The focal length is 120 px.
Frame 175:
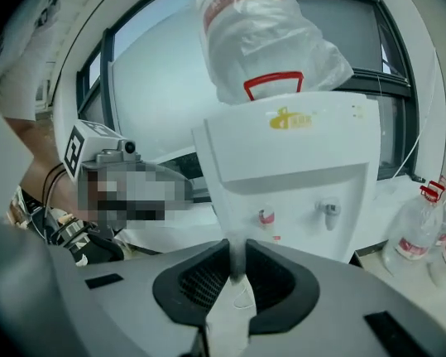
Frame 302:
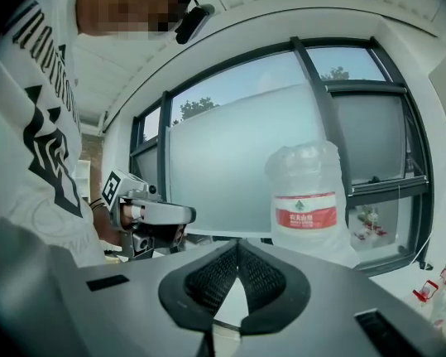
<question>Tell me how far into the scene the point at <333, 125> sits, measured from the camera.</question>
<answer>24.8 inches</answer>
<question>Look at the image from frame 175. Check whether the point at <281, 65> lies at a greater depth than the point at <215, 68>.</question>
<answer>No</answer>
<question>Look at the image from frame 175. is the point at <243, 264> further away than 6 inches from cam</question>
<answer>No</answer>
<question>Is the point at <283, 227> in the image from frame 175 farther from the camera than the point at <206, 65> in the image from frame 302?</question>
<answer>No</answer>
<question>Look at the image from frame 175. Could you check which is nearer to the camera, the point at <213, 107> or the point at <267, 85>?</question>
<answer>The point at <267, 85></answer>
